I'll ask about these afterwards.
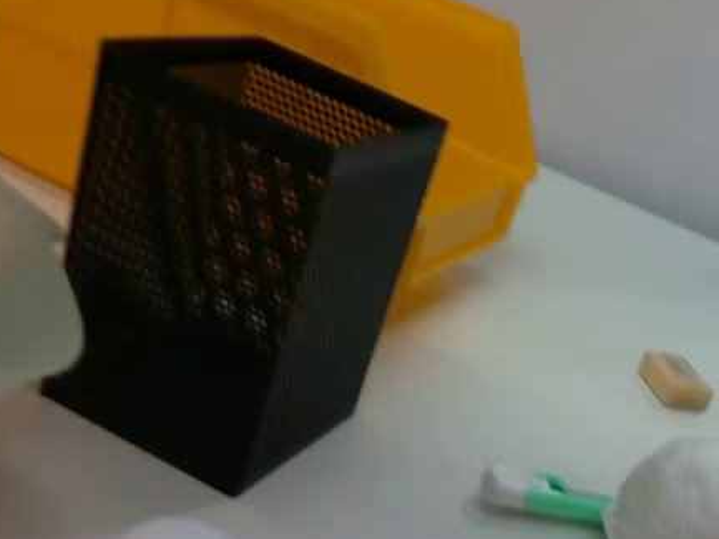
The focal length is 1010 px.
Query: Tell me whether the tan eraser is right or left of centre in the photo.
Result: Right.
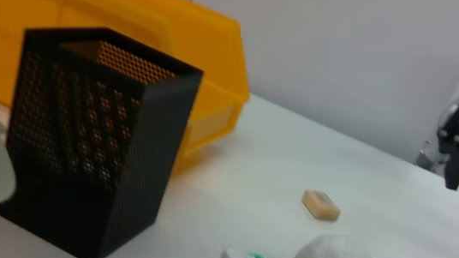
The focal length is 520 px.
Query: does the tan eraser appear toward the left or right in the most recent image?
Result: Right.
